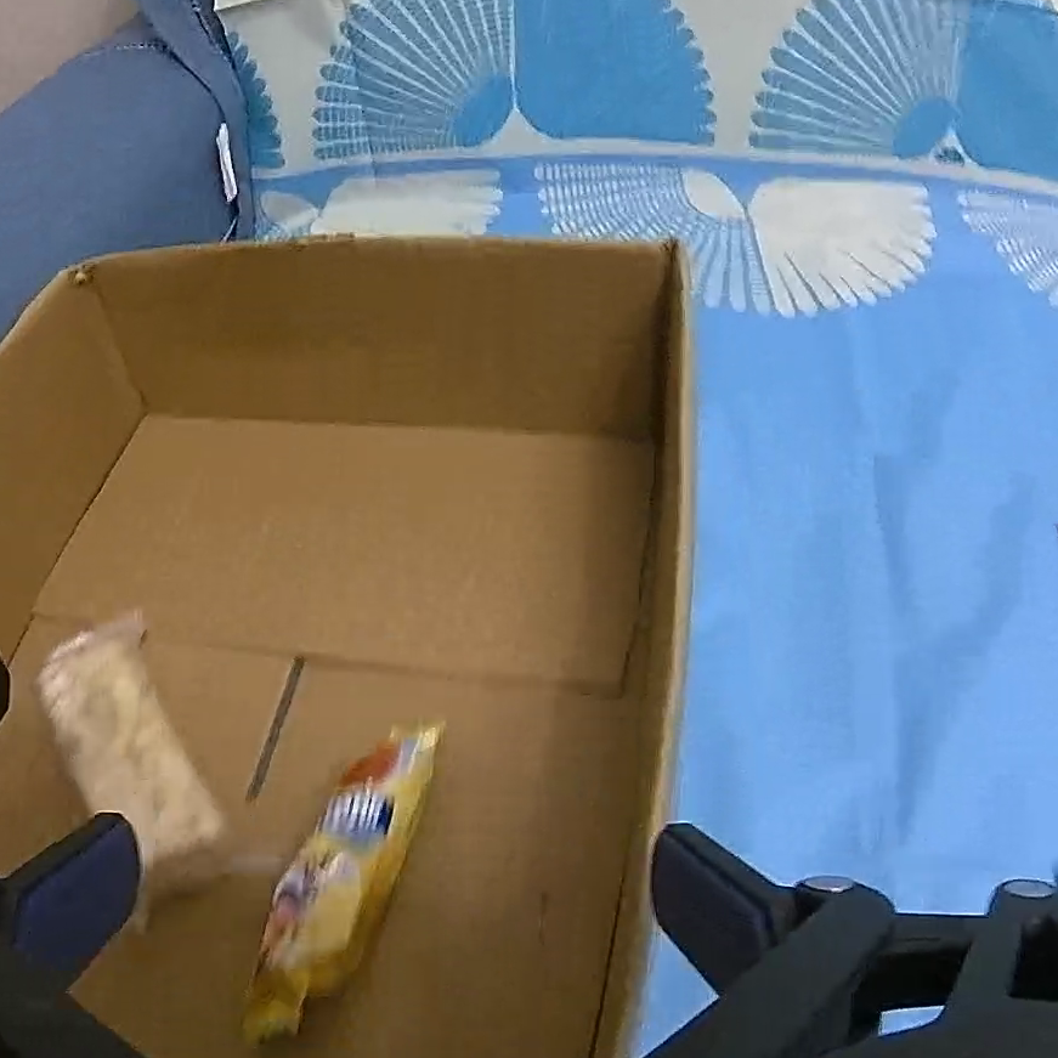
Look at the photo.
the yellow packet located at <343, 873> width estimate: 0.032 meters
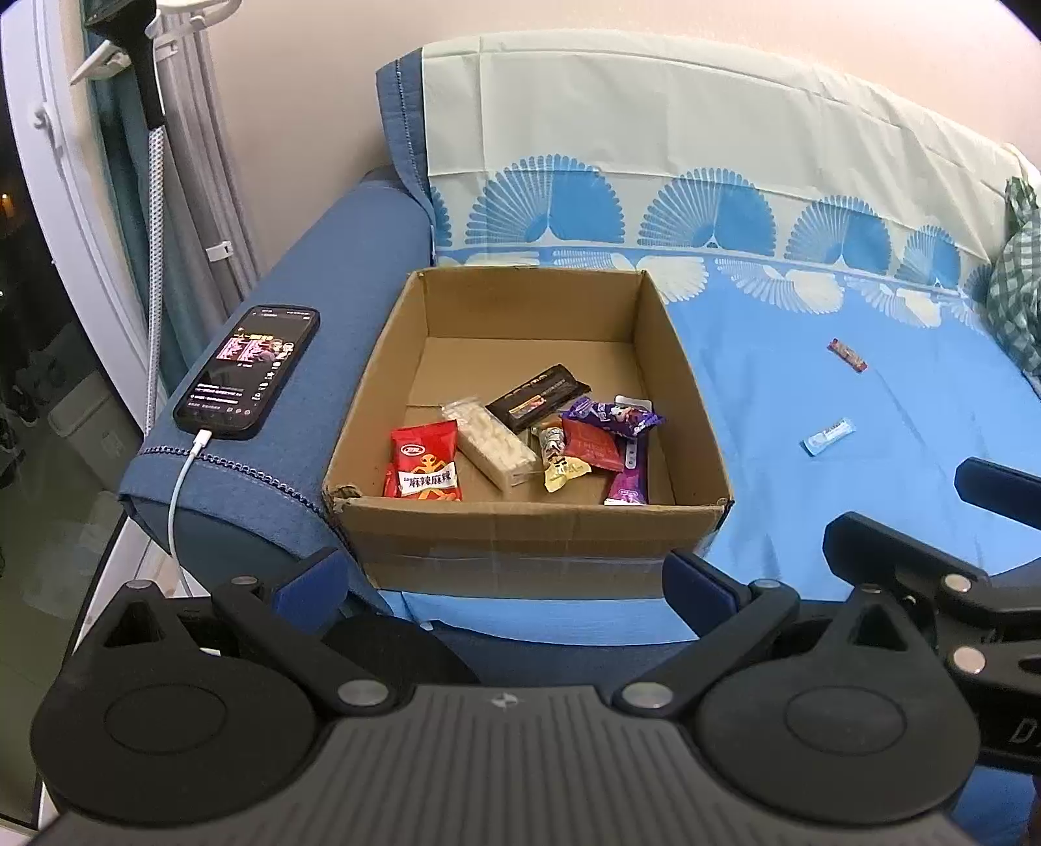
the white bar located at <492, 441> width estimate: 0.046 meters
